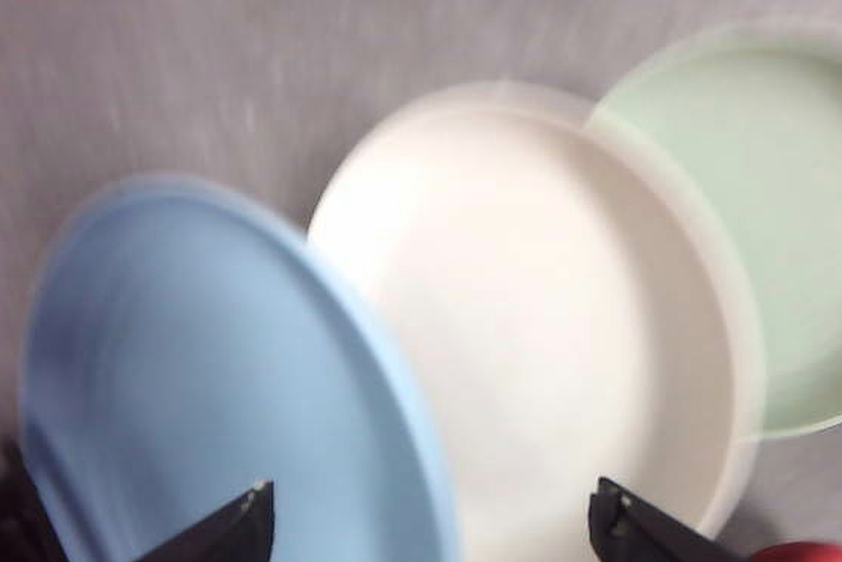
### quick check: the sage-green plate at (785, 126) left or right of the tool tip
I'd say right.

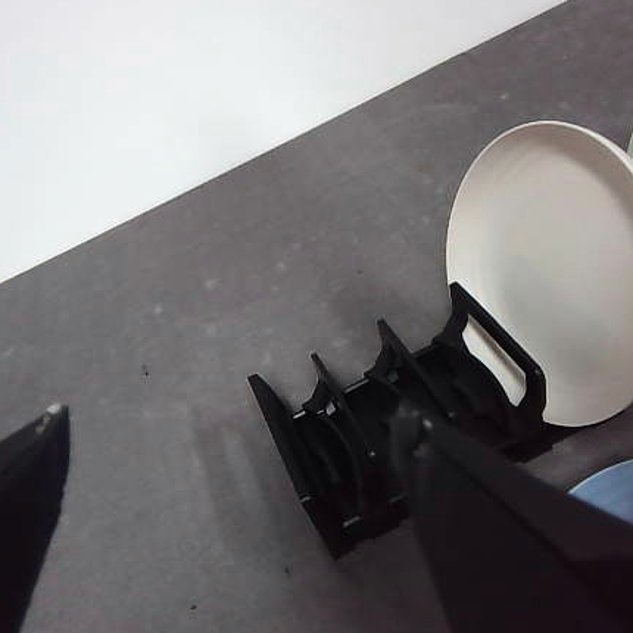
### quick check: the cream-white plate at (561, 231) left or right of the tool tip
I'd say right.

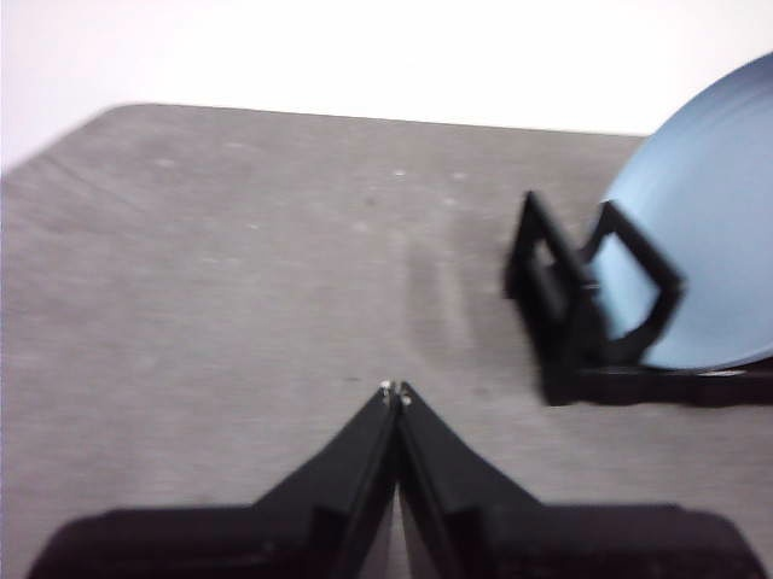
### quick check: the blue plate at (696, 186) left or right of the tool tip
I'd say right.

